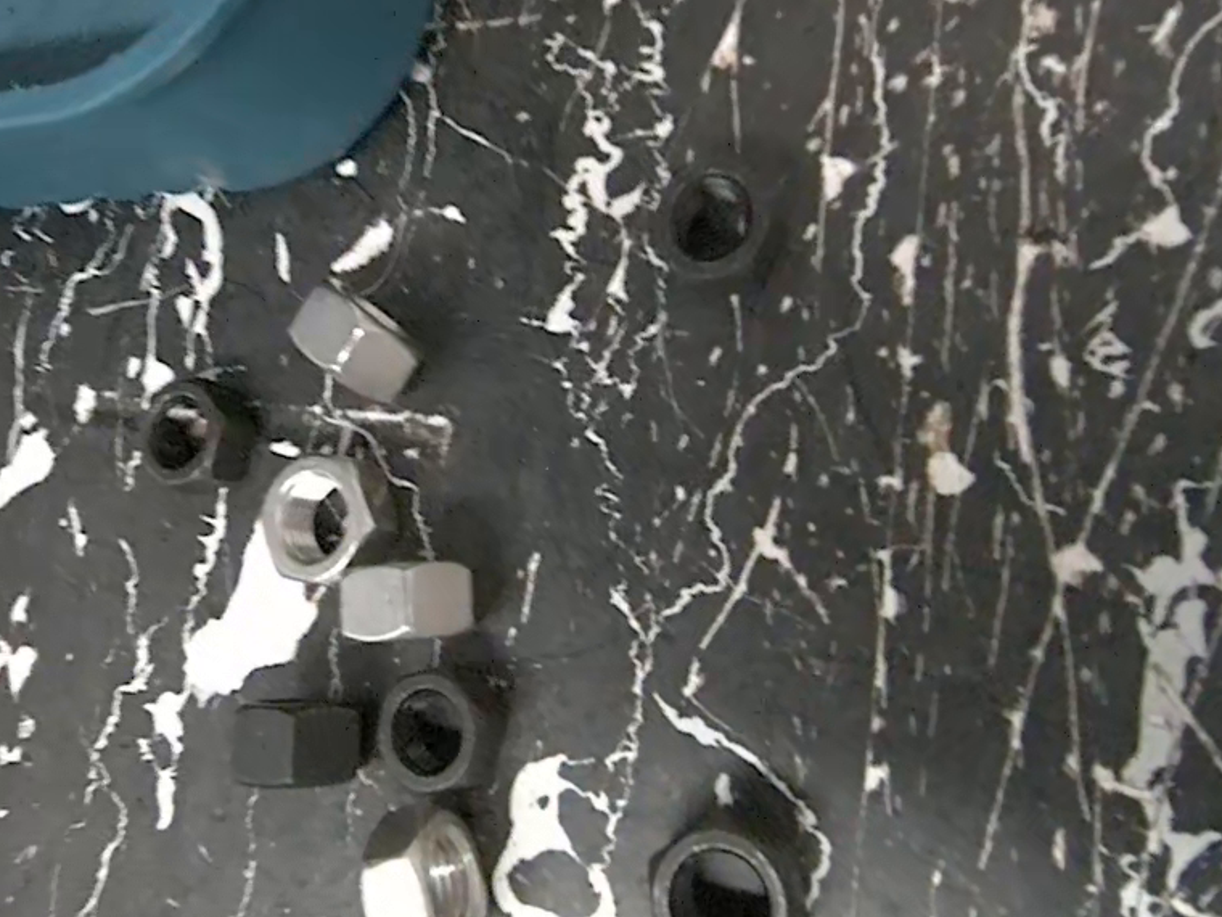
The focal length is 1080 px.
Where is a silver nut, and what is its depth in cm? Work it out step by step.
Position in the image: (349, 335)
Edges: (304, 300), (405, 385)
Size in the image = sqrt((405 - 304)^2 + (385 - 300)^2) = 132 px
Actual size: about 2.4 cm
Depth = focal length * actual size / size in the image = 1080 * 2.4 / 132 = 19.6 cm
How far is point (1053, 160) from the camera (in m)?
0.18
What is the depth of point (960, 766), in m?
0.17
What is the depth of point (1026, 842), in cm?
16.9
